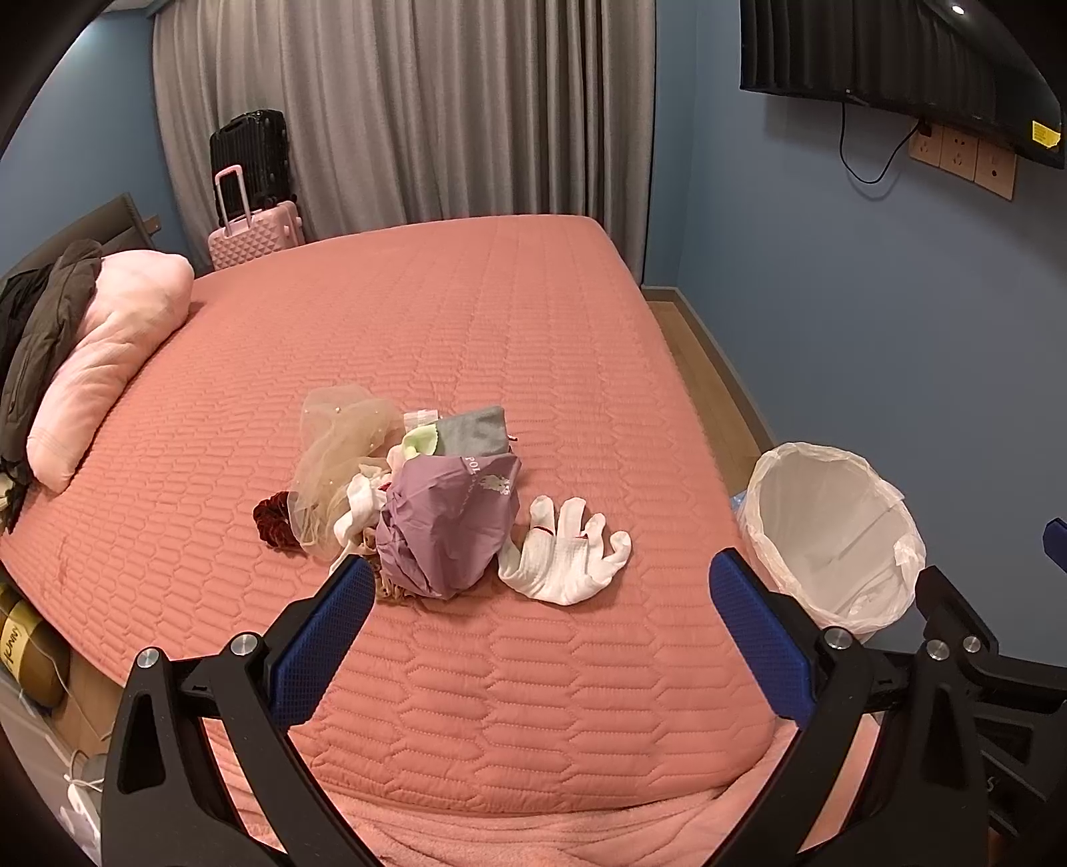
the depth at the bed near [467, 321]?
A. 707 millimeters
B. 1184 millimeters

A

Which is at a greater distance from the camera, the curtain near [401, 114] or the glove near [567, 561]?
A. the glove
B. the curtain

B

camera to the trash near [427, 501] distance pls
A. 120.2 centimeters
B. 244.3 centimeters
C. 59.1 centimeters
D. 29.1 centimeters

D

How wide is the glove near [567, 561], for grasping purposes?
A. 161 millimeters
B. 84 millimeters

B

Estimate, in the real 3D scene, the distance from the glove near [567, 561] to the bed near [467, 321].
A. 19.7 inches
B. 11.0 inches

A

